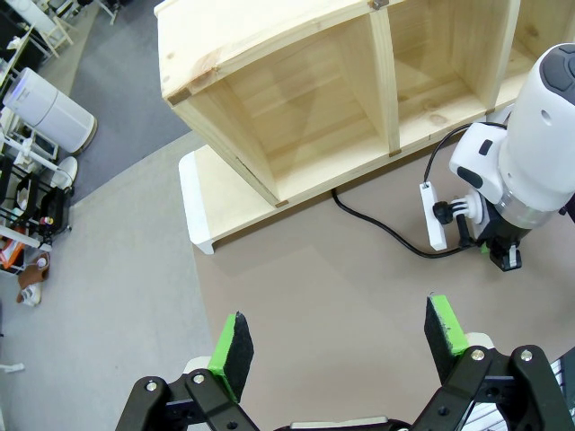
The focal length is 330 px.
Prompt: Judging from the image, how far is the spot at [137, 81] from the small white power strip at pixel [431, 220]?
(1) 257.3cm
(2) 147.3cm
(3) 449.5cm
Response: 1

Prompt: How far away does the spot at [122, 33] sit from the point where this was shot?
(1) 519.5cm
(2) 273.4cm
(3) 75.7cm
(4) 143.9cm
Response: 2

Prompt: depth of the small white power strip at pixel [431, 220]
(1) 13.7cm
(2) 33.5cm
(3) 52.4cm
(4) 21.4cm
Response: 2

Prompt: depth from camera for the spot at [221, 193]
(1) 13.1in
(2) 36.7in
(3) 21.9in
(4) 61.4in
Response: 3

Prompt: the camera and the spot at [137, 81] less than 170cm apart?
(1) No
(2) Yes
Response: 1

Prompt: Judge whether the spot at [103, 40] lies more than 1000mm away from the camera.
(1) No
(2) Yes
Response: 2

